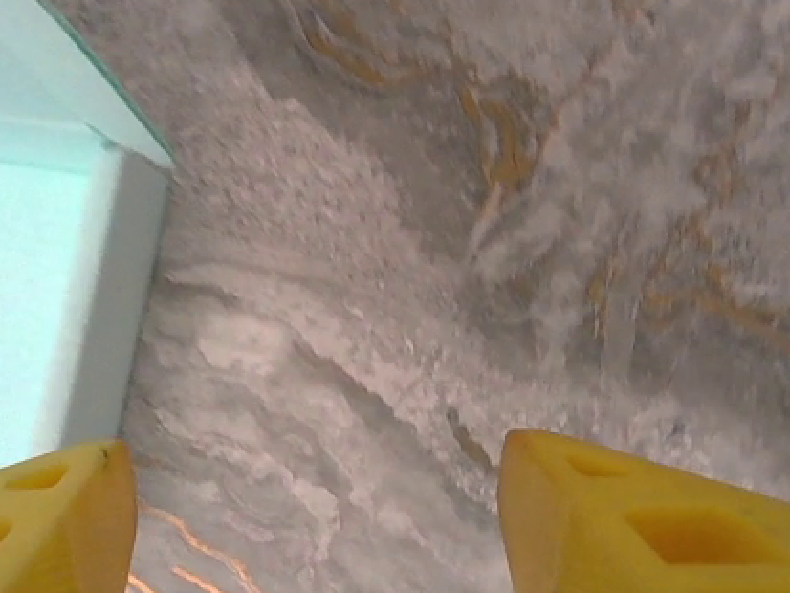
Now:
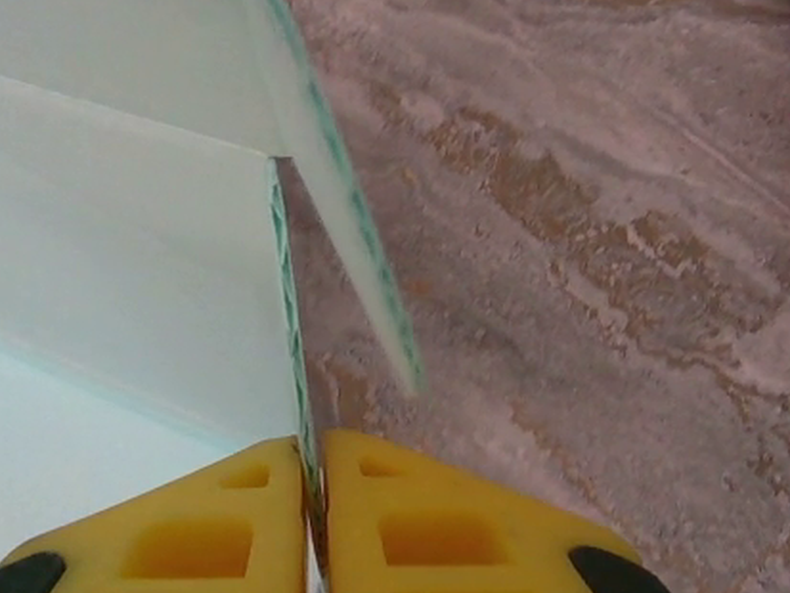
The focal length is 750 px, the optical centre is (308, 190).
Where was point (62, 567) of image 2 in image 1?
on the gripper
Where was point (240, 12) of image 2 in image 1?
moved
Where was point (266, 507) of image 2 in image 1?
on the gripper
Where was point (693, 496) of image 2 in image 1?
out of view
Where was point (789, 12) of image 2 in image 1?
out of view
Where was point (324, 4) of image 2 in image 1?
out of view
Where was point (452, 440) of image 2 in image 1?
out of view
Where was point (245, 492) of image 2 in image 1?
on the gripper
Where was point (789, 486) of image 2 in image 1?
out of view
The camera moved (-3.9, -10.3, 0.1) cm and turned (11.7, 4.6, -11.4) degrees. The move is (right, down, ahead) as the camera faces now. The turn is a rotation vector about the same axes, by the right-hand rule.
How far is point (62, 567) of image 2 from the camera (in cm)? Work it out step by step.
In image 1: it moves with the camera, so can't triangulate
Depth by eye ≈ 6.2 cm
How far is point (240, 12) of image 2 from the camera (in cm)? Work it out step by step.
In image 1: it moved, so can't triangulate
Depth by eye ≈ 7.4 cm
